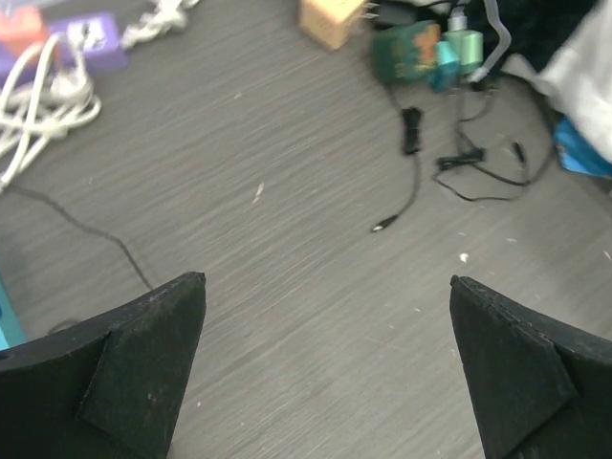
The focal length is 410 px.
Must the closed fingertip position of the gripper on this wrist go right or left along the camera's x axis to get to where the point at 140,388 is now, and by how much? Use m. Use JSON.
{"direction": "left", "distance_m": 0.047}

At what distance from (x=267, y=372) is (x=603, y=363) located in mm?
377

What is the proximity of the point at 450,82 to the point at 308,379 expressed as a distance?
38.5 cm

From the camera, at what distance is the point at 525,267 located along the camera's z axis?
18.07 inches

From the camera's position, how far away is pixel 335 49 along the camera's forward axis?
0.513 meters

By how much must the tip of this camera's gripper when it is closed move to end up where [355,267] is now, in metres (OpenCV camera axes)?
(0.046, 0.022, 0.296)

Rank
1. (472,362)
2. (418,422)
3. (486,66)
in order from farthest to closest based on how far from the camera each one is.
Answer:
(486,66) > (418,422) > (472,362)

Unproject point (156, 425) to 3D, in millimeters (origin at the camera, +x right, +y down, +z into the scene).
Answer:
(-39, 51, 109)

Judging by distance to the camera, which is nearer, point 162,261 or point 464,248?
point 162,261

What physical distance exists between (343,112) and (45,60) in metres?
0.310

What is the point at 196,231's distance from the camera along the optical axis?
1.454 feet

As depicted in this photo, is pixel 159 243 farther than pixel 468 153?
No

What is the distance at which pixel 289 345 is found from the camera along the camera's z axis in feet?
1.372

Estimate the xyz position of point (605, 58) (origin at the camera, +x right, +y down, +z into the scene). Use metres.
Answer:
(0.318, -0.182, 0.415)

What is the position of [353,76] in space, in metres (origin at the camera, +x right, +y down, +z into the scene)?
(0.059, -0.189, 0.510)

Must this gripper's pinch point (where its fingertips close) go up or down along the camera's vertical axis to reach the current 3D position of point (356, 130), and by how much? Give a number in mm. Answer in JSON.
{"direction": "up", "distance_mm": 137}

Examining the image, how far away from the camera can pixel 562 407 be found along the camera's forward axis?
0.072 meters

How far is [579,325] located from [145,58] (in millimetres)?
586

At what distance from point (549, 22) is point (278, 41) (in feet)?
1.020

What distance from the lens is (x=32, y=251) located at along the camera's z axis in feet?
1.396

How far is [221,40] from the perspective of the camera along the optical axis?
509 millimetres

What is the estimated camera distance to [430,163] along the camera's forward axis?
1.595ft

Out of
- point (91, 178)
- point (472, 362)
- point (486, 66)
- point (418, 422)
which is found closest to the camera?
point (472, 362)

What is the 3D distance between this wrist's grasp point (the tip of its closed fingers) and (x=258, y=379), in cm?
29.3

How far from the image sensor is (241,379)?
406 mm

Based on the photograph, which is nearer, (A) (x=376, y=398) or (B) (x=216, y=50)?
(A) (x=376, y=398)

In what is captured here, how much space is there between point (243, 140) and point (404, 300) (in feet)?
0.834
